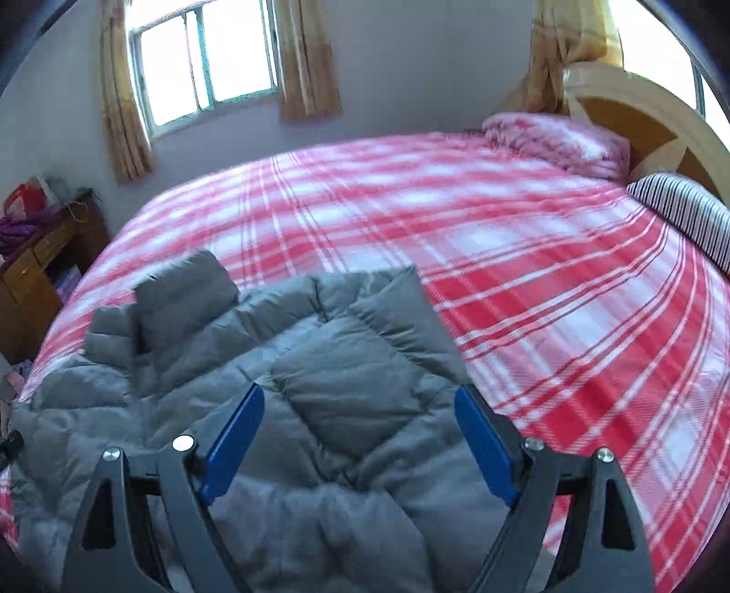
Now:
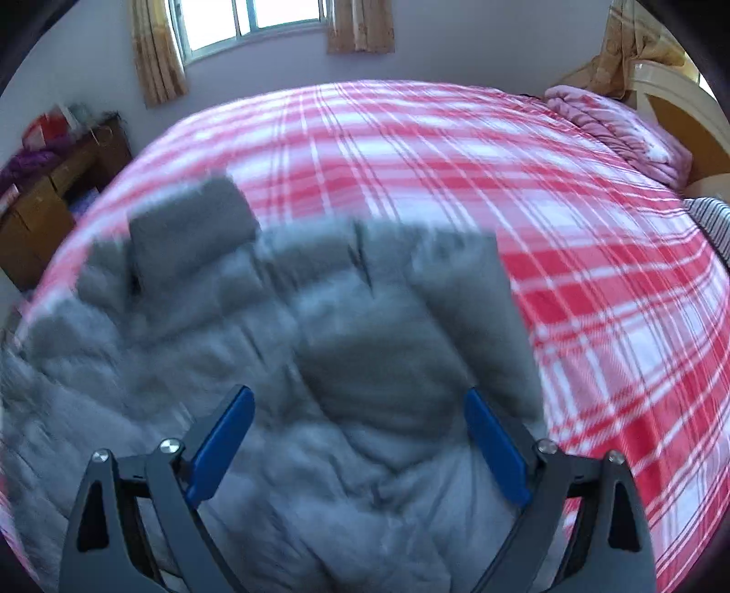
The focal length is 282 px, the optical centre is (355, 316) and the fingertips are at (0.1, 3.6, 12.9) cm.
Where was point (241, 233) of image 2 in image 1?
[226, 298]
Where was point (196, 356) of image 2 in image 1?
[200, 390]
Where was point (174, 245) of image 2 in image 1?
[174, 310]
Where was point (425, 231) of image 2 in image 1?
[366, 277]
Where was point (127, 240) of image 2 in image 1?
[131, 308]
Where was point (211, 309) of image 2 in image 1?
[210, 357]
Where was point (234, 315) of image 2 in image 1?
[230, 359]
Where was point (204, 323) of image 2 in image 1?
[205, 367]
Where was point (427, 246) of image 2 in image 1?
[367, 288]
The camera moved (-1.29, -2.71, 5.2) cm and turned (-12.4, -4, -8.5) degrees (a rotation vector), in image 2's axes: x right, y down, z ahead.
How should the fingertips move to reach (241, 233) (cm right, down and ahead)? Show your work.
In image 1: (226, 298)
Lens distortion: too large to triangulate
Depth by eye ≈ 18.1 cm
Right of the camera ≈ -8.1 cm
Down from the camera ≈ -5.8 cm
From the fingertips = (right, down, depth) − fingertips = (-8.1, -5.8, 18.1) − (0.1, 3.6, 12.9) = (-8.2, -9.4, 5.2) cm
Would closing now pinch that exact spot? no
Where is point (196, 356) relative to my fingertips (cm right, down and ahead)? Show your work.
In image 1: (200, 390)
Lens distortion: significant, but it mostly cancels in the depth
Corrected for the turn = (200, 390) rotated by (12.4, 4, 8.5) degrees = (224, 305)
Disparity in y = 305 − 356 = -51 px
Pixels from centre = 305 − 316 = -11 px
Depth = (focal length × move down − pixels from centre × move ahead) / disparity = (282 × (-2.71) − (-11) × 5.2) / (-51) = (-764.22 − (-57.2)) / (-51) = -707.02 / (-51) = 13.9 cm
Right of the camera ≈ -8.9 cm
Down from the camera ≈ 2.2 cm
From the fingertips = (right, down, depth) − fingertips = (-8.9, 2.2, 13.9) − (0.1, 3.6, 12.9) = (-9.0, -1.4, 1.0) cm
Would closing now pinch that exact spot? no
